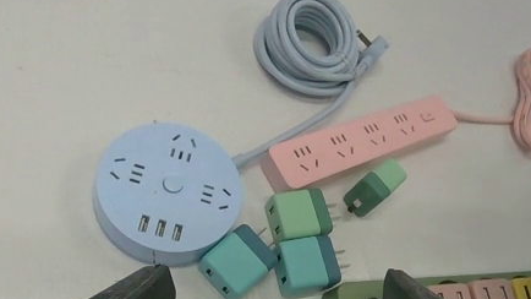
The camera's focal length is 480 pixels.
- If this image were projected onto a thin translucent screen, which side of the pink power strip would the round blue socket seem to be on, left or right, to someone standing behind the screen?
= right
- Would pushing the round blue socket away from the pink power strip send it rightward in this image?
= no
